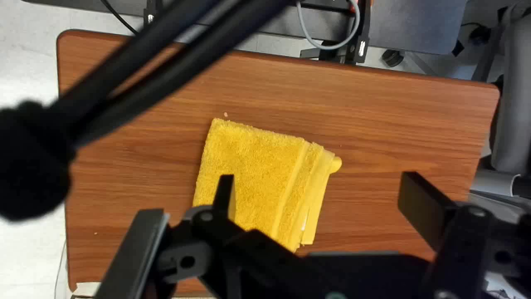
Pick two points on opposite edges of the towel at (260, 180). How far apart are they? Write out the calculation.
Actual span ≈ 18.0 cm
Edges: (201, 159), (322, 203)
Apparent span = sqrt((322 - 201)^2 + (203 - 159)^2) = 129 px
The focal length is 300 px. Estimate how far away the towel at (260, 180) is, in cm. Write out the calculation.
Depth = focal length * actual span / apparent span = 300 * 18.0 / 129 = 41.9 cm
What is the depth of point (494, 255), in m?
0.113
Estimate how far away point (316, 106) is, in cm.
41.4
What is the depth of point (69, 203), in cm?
39.0
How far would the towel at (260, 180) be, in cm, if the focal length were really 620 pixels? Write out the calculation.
Depth = focal length * actual span / apparent span = 620 * 18.0 / 129 = 86.5 cm
